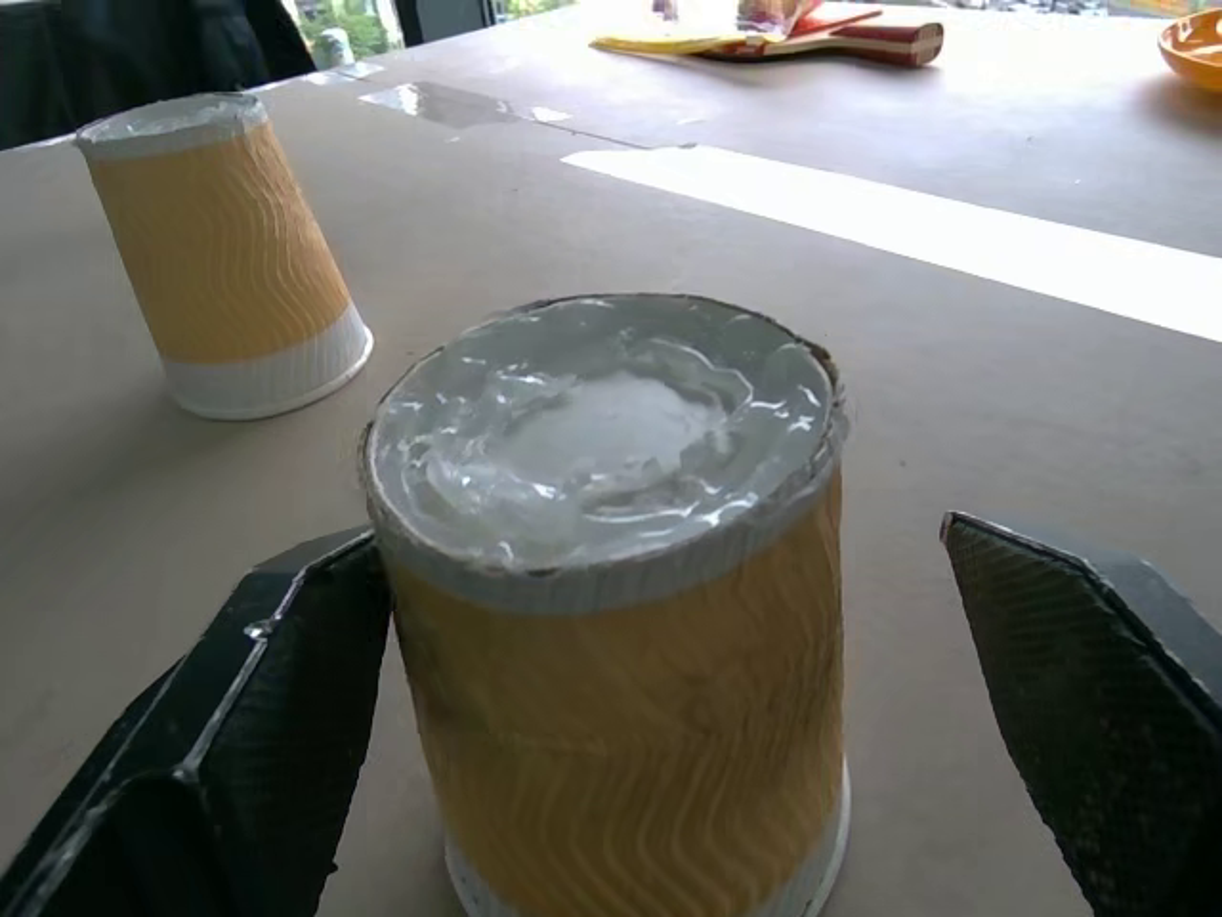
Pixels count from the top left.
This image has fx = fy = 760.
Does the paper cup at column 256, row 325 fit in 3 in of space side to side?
yes
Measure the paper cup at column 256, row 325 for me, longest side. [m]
0.098 m
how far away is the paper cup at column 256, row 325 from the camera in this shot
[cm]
23.3 cm
